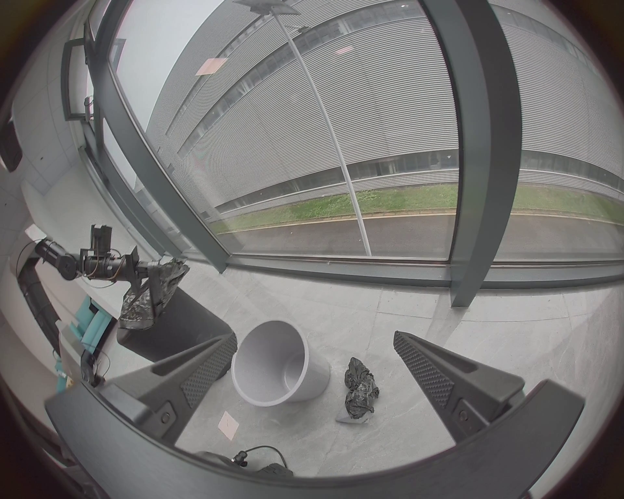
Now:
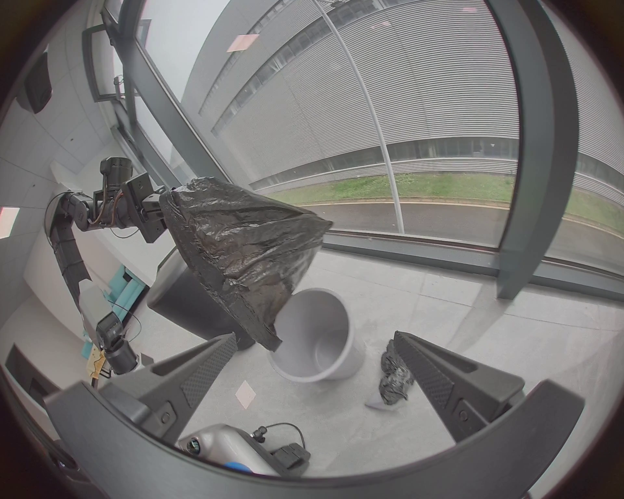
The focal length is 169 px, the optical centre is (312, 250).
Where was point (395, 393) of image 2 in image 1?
[360, 408]
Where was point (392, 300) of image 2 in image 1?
[352, 319]
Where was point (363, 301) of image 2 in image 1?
[325, 323]
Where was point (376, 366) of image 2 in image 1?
[341, 384]
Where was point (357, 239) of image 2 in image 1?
[317, 263]
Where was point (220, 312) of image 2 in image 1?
[188, 344]
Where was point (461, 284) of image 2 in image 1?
[416, 299]
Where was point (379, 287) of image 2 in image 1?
[339, 308]
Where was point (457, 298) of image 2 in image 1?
[413, 312]
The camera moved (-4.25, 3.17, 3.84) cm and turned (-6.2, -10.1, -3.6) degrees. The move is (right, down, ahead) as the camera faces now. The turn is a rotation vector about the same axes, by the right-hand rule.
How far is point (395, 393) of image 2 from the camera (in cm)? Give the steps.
Match in image 1: (360, 408)
Lens distortion: too large to triangulate
Depth ≈ 30.5 cm
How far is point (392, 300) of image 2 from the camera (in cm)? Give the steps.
Match in image 1: (352, 319)
Lens distortion: too large to triangulate
Depth ≈ 54.3 cm
